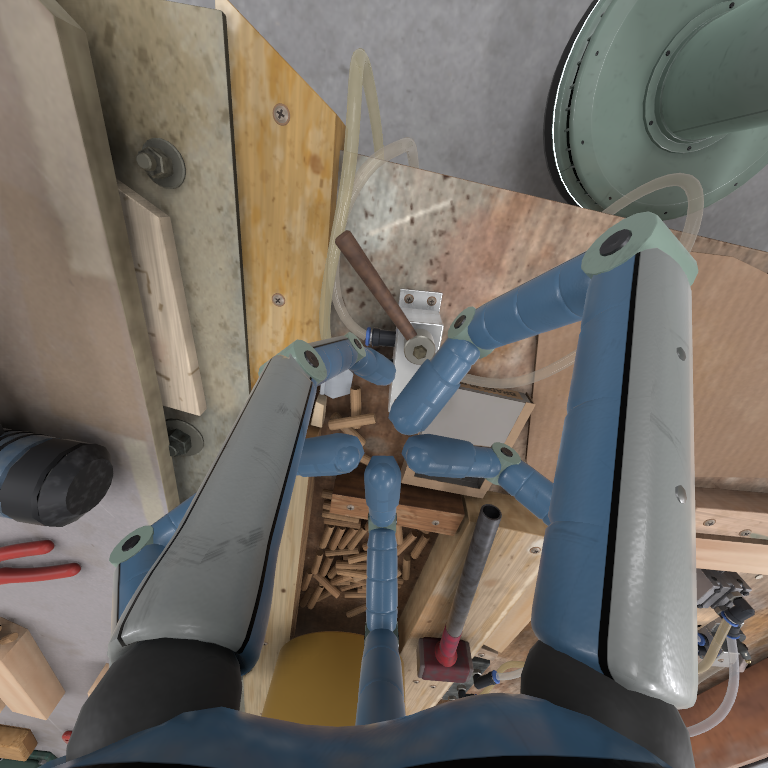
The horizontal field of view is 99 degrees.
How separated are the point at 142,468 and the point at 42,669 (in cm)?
52.3

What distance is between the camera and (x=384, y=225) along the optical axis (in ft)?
0.76

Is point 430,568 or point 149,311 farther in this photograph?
point 430,568

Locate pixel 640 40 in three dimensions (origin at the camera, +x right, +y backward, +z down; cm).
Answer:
(42.6, -53.8, -57.0)

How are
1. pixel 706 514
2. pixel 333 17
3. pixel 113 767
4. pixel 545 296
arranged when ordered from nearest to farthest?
pixel 113 767
pixel 545 296
pixel 706 514
pixel 333 17

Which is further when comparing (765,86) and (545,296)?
(765,86)

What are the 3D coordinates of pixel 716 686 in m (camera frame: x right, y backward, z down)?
(0.587, -0.572, 0.534)

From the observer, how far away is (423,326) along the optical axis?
0.23m

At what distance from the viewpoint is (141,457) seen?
0.901 ft

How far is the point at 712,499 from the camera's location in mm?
330

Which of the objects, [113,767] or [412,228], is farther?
[412,228]

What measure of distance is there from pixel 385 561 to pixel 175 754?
5.03 inches

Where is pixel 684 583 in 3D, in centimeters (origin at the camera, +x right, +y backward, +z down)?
(3.3, -3.5, 2.2)

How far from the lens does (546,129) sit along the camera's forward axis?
67.4 centimetres

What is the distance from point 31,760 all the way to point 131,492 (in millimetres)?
1088

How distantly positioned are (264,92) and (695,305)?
1.081 ft

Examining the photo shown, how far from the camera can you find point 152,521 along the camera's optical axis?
31.7cm

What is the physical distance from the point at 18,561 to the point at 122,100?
0.48 m

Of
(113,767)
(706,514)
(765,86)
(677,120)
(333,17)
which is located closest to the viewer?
(113,767)

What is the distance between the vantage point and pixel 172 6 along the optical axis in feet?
0.54

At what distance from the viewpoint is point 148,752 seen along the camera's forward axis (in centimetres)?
2.5

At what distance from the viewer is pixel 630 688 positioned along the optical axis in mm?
30

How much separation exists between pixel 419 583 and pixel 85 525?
388 millimetres
